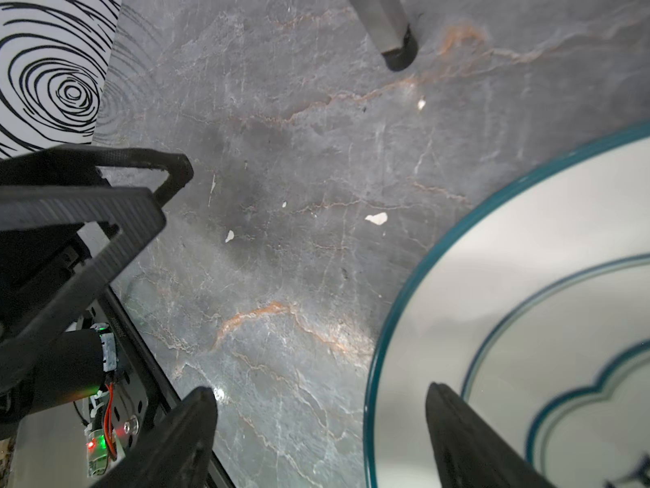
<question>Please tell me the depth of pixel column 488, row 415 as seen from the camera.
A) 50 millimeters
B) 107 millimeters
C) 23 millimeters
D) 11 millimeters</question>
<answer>B</answer>
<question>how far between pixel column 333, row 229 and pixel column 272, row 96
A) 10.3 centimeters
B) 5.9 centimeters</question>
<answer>A</answer>
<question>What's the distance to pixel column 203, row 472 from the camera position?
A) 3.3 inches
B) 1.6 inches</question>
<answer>A</answer>
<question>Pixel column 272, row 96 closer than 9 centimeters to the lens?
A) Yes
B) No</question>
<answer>B</answer>
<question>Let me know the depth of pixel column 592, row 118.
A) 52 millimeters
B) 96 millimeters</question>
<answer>B</answer>
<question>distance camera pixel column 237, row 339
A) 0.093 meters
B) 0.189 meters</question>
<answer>B</answer>
